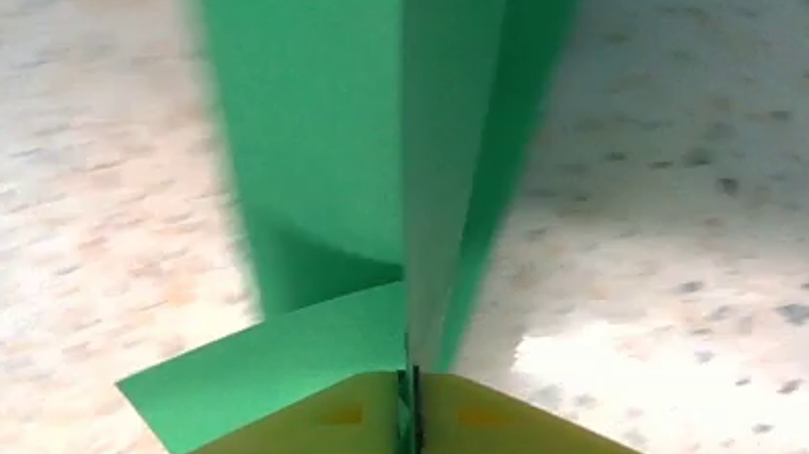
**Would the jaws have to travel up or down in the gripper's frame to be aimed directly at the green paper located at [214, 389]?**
You'd move down.

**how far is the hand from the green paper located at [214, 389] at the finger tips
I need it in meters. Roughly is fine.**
Something like 0.05 m.

